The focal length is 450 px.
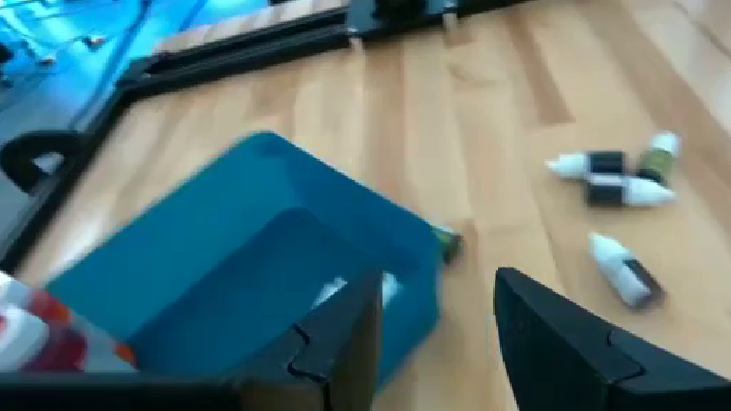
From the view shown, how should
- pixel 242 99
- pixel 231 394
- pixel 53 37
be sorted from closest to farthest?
1. pixel 231 394
2. pixel 242 99
3. pixel 53 37

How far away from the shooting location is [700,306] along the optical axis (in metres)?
0.218

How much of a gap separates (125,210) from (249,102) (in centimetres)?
16.8

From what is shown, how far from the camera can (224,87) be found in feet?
1.818

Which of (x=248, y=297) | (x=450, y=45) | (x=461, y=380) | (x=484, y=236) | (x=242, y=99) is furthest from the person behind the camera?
(x=242, y=99)

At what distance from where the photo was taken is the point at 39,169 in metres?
0.529

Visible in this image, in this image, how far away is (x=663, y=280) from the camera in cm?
23.3

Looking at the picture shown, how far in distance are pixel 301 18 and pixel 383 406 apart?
0.493 meters

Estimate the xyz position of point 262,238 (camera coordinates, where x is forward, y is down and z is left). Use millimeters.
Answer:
(351, 25, 78)

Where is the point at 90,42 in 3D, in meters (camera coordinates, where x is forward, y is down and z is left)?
(3.663, -1.258, 2.120)

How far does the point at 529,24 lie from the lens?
449 millimetres

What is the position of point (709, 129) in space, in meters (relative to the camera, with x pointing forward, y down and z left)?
(0.291, -0.052, -0.235)

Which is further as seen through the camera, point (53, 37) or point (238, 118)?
point (53, 37)

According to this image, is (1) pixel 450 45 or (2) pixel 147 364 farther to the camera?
(1) pixel 450 45

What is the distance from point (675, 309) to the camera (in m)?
0.221

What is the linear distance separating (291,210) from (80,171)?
0.950 feet

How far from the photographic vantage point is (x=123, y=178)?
0.480 m

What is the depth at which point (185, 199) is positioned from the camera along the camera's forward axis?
1.040 ft

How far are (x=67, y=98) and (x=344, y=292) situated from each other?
3616 millimetres

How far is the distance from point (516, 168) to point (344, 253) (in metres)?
0.138

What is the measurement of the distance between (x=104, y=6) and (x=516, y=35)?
15.617 feet

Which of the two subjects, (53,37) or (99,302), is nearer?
(99,302)

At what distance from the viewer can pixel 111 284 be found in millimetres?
305
